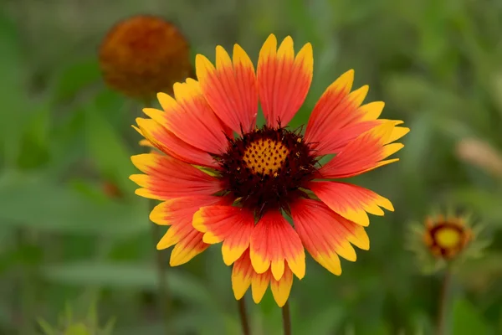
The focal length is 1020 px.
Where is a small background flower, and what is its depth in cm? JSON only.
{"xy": [145, 56], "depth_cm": 30.3}
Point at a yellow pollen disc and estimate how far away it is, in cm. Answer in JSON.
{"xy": [265, 156], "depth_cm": 25.3}
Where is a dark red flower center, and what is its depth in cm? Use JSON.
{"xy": [267, 168], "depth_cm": 25.1}
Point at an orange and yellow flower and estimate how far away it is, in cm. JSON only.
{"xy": [263, 166], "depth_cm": 25.1}
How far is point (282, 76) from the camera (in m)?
0.26
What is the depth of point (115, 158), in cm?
34.3
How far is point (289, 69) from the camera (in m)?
0.25
